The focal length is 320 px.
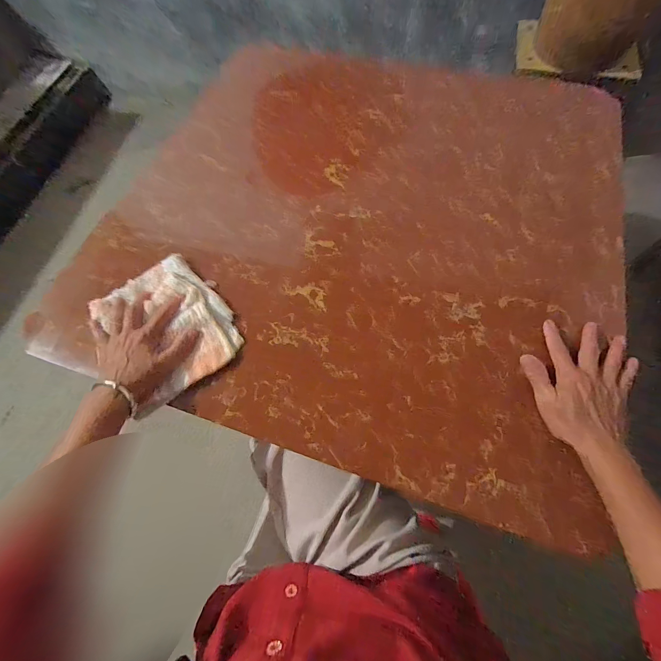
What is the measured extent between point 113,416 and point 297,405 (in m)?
0.20

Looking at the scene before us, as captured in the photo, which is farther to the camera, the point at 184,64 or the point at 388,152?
the point at 184,64

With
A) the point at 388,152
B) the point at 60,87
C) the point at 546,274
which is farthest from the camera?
the point at 60,87

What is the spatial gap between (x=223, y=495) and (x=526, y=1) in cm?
177.1

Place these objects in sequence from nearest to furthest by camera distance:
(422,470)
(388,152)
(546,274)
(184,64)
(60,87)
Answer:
(422,470), (546,274), (388,152), (184,64), (60,87)

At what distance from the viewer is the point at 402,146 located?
58.9 cm

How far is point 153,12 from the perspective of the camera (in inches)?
52.65

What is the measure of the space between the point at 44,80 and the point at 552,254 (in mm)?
2453

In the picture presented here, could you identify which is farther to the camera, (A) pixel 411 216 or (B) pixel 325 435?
(A) pixel 411 216

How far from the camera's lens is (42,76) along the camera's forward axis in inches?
63.77

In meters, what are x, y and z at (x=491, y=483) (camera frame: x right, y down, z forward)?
(0.178, 0.169, 0.356)

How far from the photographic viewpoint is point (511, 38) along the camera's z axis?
1.19m

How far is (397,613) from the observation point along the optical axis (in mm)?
312

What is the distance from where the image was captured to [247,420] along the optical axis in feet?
1.31

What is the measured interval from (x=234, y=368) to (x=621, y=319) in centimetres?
51.3

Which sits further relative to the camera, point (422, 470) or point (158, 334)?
point (158, 334)

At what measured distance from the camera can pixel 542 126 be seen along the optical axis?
0.59 metres

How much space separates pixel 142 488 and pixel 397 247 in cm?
46.9

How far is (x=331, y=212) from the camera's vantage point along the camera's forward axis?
0.52 metres

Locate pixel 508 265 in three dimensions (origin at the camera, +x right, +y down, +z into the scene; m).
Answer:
(0.260, -0.096, 0.467)

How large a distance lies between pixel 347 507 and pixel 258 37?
1.68 meters

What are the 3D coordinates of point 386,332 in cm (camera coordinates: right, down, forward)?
(7.5, 0.2, 43.5)

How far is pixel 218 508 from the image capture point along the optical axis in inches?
18.87
